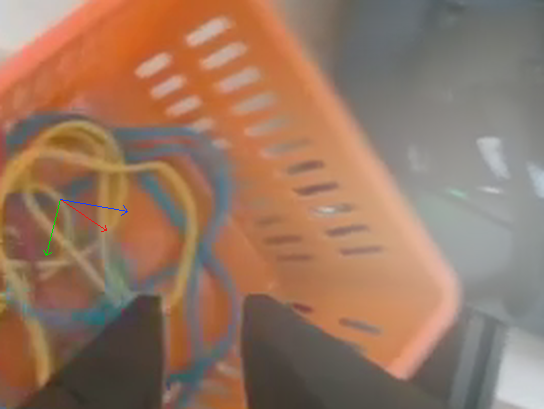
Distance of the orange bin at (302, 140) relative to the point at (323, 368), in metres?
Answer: 0.097
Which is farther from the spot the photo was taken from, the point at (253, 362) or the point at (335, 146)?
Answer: point at (335, 146)
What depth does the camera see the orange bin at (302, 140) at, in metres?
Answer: 0.172
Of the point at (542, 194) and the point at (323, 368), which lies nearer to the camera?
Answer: point at (323, 368)
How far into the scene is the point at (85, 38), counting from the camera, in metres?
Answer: 0.135
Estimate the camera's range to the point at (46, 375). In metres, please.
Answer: 0.172
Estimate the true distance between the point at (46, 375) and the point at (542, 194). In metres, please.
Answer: 0.146
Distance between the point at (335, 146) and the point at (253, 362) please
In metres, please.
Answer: 0.080
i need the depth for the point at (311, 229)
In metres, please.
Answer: 0.192
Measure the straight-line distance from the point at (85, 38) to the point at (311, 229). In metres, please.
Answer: 0.085
